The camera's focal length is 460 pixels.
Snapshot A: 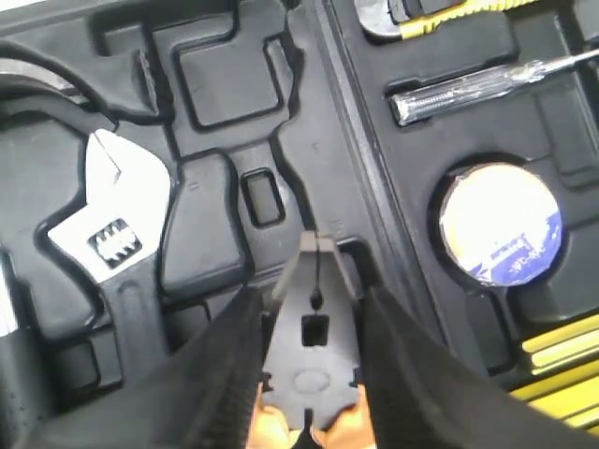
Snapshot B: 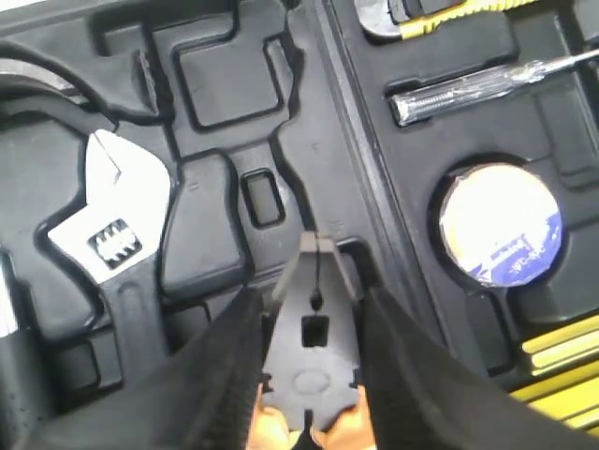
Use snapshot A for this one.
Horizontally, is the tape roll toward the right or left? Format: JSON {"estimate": "right"}
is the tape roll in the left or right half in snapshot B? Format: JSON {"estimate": "right"}
